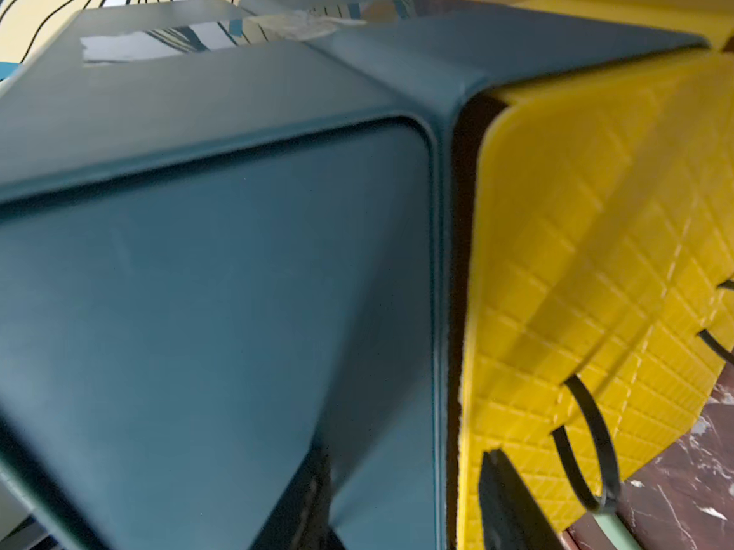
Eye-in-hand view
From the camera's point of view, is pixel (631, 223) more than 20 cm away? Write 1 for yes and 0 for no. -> 0
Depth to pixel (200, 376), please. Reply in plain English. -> Around 7.5 cm.
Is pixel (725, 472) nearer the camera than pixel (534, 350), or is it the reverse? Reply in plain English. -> It's pixel (534, 350).
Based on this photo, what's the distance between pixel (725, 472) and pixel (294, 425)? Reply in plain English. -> Somewhere around 24.0 cm.
